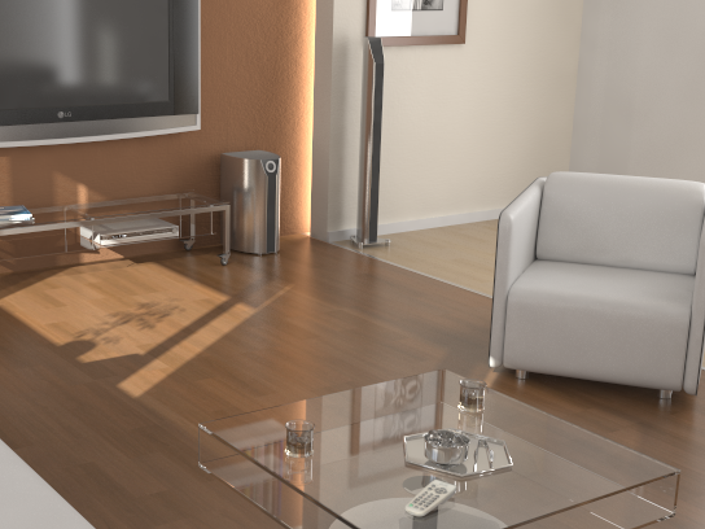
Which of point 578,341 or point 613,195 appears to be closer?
point 578,341

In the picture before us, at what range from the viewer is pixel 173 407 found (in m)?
4.07

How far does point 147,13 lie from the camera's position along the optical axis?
5.87m

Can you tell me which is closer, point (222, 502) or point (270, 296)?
point (222, 502)

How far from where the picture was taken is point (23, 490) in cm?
251

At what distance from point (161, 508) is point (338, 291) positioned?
8.16 ft

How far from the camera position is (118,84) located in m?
5.86

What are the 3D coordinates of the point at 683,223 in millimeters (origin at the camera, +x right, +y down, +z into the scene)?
(1309, -160, 4702)

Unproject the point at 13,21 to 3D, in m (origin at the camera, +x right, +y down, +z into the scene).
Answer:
(-1.63, -1.17, 5.45)

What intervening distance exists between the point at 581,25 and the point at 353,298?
3022 mm

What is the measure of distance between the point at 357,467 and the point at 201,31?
381 centimetres

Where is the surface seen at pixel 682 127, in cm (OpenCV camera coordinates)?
(195, -81, 706)

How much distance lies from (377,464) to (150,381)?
5.28 feet

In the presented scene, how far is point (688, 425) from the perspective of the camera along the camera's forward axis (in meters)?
4.11

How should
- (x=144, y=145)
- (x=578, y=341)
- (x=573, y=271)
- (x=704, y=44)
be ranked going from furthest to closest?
(x=704, y=44) → (x=144, y=145) → (x=573, y=271) → (x=578, y=341)

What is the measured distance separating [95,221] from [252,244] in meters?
1.04

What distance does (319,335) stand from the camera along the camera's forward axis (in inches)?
195

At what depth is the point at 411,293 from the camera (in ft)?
18.6

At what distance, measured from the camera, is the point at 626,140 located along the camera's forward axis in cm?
740

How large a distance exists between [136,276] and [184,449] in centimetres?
222

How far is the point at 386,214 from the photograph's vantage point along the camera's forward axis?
693 cm

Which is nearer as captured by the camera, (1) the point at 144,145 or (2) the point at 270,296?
(2) the point at 270,296

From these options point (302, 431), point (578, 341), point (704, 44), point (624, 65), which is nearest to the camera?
point (302, 431)
